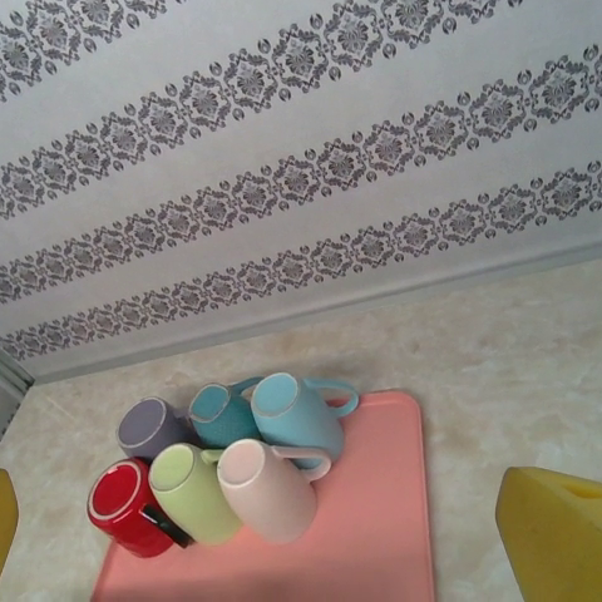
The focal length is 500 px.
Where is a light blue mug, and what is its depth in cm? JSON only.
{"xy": [294, 417], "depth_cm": 50.4}
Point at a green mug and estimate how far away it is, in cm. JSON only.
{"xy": [184, 483], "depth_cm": 49.6}
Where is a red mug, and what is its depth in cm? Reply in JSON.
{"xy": [123, 508], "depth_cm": 52.7}
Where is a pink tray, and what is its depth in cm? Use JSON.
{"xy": [363, 551], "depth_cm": 47.3}
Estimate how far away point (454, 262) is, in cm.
67.7
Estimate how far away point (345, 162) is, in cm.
60.2
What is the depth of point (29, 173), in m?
0.675
